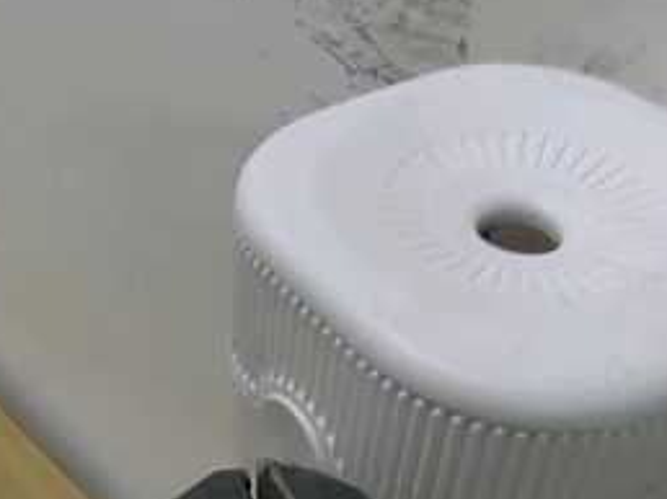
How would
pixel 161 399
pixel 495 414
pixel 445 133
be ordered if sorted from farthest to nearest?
pixel 161 399 > pixel 445 133 > pixel 495 414

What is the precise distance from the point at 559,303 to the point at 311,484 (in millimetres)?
29

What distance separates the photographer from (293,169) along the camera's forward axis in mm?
114

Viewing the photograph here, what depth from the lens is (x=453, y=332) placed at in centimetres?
9.5

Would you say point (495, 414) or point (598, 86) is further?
point (598, 86)

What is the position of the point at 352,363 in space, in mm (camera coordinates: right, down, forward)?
(2, 11, 95)

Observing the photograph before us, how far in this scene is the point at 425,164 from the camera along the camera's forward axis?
0.385 feet

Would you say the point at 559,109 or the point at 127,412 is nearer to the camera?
the point at 559,109

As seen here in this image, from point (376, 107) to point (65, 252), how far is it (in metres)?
0.29

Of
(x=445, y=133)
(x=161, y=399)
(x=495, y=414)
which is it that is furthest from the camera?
(x=161, y=399)

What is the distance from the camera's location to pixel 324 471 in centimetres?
10.0

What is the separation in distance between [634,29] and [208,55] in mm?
144

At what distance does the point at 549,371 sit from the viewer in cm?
9.2

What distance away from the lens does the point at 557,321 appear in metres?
0.10

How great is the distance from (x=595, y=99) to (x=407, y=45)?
0.280 feet

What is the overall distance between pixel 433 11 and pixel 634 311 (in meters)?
0.11

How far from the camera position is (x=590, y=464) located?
0.304 ft

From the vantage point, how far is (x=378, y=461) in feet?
0.31

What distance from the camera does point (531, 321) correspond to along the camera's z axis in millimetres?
97

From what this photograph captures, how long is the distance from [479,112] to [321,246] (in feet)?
0.11

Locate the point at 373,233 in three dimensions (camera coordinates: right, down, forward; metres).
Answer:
(0.004, -0.001, 0.107)

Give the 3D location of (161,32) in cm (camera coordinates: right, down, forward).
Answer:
(-4.7, -5.9, 28.4)
